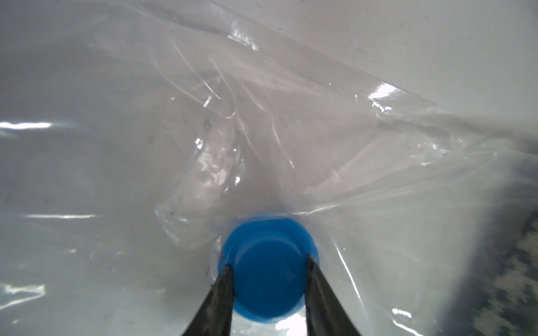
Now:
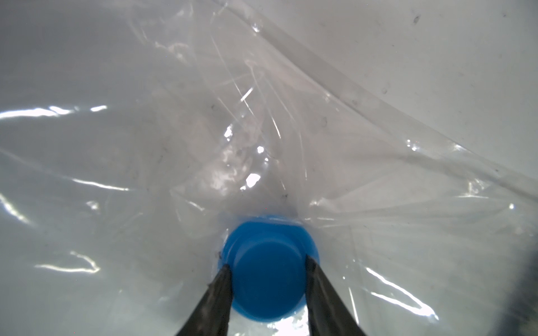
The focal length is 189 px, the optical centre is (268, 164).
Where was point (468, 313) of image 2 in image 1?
[393, 297]
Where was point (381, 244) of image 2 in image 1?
hidden
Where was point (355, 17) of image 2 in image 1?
out of view
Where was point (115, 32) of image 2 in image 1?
out of view
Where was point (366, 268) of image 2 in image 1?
hidden
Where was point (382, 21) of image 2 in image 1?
out of view
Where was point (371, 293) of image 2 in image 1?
hidden
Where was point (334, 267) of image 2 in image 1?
hidden
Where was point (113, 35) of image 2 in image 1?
out of view
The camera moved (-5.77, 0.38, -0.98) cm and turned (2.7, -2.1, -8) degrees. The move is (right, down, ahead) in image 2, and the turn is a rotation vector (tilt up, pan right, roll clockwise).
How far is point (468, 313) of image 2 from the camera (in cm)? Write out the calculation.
Match in image 1: (393, 297)
Lens distortion: small, but non-square pixels can throw off triangulation
Depth: about 11.9 cm
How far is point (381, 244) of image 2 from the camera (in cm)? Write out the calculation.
Match in image 1: hidden, so can't triangulate
Depth: about 11.4 cm
